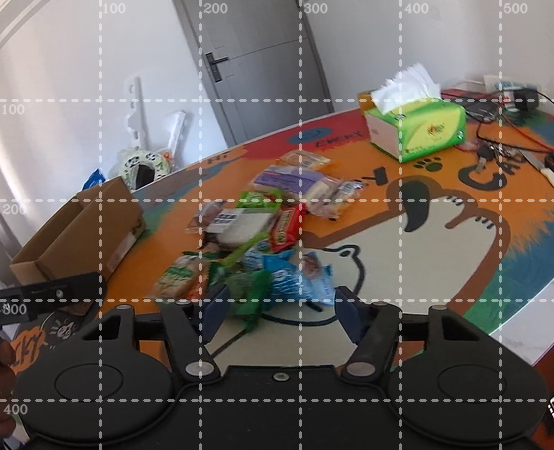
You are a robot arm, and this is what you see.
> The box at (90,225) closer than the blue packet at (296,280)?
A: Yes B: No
B
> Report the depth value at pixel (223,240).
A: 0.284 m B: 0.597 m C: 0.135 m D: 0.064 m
A
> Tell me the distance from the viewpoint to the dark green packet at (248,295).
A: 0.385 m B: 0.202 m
B
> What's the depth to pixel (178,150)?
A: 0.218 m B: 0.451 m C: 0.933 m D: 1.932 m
D
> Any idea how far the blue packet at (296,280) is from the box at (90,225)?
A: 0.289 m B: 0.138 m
A
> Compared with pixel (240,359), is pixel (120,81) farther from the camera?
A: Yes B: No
A
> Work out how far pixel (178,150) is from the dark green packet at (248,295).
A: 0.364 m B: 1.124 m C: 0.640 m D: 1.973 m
D
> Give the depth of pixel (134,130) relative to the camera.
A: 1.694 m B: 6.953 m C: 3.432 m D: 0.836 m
A
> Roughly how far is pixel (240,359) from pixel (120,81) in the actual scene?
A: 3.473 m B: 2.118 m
B
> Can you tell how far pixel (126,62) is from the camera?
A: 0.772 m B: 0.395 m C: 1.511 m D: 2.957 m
C
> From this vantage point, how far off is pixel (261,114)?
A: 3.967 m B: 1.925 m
B
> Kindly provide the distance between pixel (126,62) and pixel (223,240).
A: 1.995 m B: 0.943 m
A
